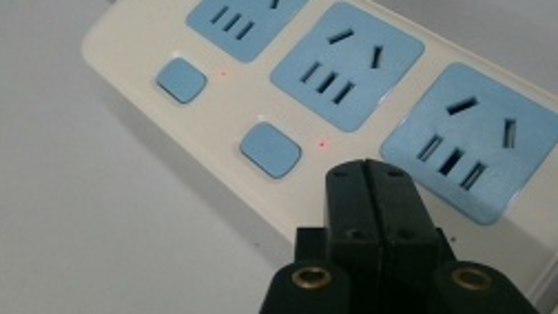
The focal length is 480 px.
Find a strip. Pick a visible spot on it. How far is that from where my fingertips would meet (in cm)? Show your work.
Where the fingertips would meet: at (351, 191), depth ≈ 11.2 cm
Strip: at (288, 98), depth ≈ 13.8 cm
Ahead = object depth - fingertip depth = 13.8 - 11.2 = 2.6 cm
Right of the fingertips ≈ -1.6 cm
Down from the fingertips ≈ -2.5 cm
Distance = √(ahead² + right² + down²) = √(2.6² + (-1.6)² + (-2.5)²) = 3.9 cm
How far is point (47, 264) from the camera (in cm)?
17.4
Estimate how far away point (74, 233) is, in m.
0.176
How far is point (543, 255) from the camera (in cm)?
10.6
